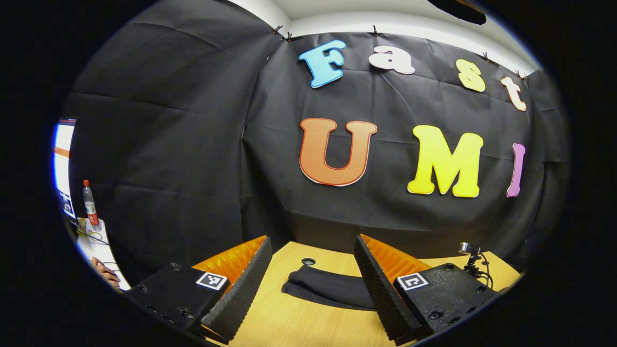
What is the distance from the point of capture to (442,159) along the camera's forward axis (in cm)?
49.0

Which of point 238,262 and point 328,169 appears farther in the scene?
point 328,169

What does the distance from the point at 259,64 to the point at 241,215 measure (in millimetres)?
938

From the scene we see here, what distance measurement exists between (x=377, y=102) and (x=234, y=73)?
718 millimetres

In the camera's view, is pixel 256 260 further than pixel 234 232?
No

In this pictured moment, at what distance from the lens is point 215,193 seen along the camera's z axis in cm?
67.2

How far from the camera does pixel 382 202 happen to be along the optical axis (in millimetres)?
573

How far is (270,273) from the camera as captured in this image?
0.465 meters

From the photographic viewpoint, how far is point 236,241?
2.375ft

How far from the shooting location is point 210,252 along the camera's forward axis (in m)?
0.636

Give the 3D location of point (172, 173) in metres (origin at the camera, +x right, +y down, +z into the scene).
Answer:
(-0.551, 0.003, 0.541)

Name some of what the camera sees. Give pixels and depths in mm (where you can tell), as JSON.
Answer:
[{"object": "jeans", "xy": [324, 287], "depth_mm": 402}, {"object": "stand", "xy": [469, 252]}, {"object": "bottle", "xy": [90, 204]}]

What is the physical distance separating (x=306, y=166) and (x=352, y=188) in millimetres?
202

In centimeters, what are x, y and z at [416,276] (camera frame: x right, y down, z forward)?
(5.5, 6.1, 6.1)

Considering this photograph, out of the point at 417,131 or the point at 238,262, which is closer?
the point at 238,262

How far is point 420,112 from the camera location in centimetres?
52.8

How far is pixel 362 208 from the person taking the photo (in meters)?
0.591

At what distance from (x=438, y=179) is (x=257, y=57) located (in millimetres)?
1137
